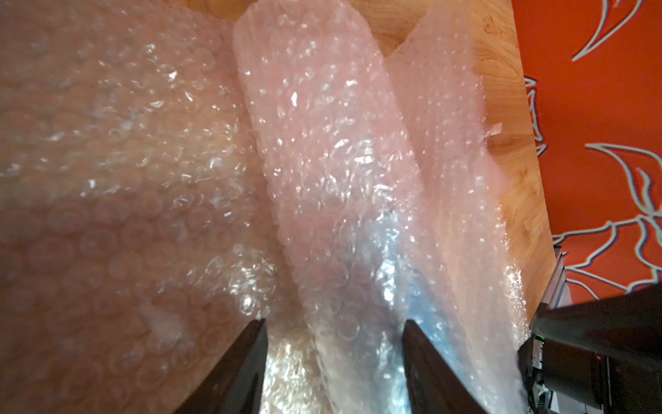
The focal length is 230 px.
Relative to the camera, is the spot at pixel 548,279 farther off than the spot at pixel 114,59?
Answer:
Yep.
If I drew a straight line from the spot at pixel 212,305 to the spot at pixel 105,58, how long would it be, in centimeters? Leave out the unit.
Answer:
9.9
Between the spot at pixel 105,58 and the spot at pixel 525,211, what's closest to the camera?
Answer:
spot at pixel 105,58
How long would a straight line from the spot at pixel 117,305 to the spot at pixel 114,59 be, in centimeters? Leave out the unit.
Answer:
8.6
Camera-wise, the spot at pixel 212,305 or the spot at pixel 523,229, which is closer?
Answer:
spot at pixel 212,305
